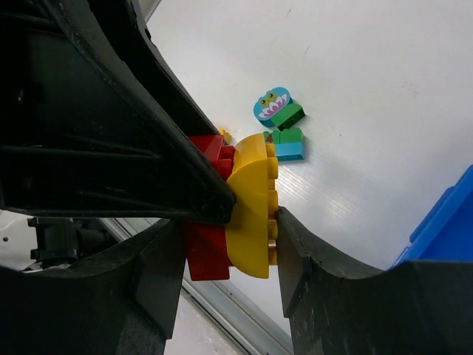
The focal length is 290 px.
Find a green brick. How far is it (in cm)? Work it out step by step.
Pixel: (288, 136)
Endpoints: (280, 136), (302, 134)
Apparent span = sqrt((302 - 280)**2 + (136 - 134)**2) = 22 px
Physical span ~ 3.4 cm
Distance = focal length * physical span / apparent span = 290 * 3.4 / 22 = 44.8 cm
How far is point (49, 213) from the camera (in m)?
0.098
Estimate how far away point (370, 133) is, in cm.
41.8
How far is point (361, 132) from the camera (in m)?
0.423
